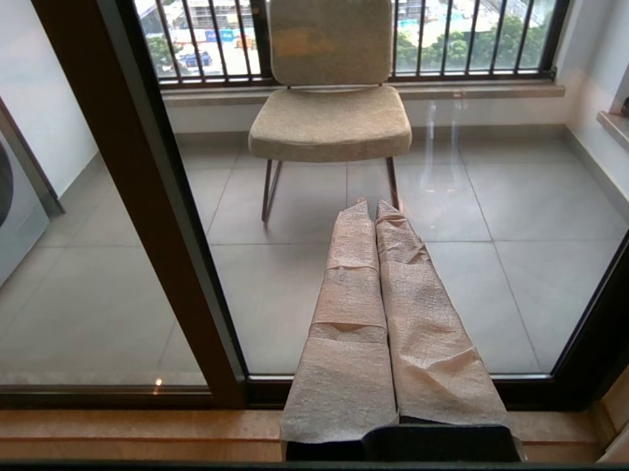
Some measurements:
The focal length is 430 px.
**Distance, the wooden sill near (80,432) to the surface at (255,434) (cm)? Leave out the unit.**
50.4

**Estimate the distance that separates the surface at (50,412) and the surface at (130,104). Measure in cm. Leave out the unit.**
108.8

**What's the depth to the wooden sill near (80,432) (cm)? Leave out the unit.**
122.6

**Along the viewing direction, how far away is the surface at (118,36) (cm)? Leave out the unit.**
58.0

